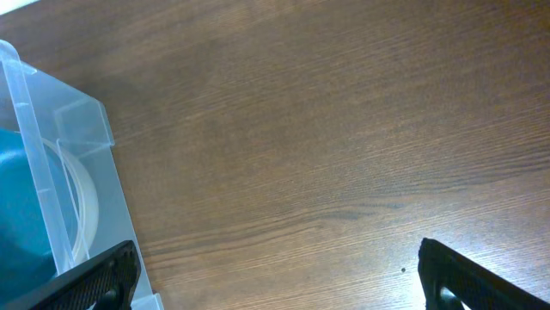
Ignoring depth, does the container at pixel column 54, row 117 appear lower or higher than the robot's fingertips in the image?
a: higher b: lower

a: higher

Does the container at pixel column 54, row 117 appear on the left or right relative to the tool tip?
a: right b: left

b: left

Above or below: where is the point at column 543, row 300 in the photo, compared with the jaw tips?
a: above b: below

b: below

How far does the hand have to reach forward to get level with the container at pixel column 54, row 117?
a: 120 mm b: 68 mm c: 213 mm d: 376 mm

c: 213 mm

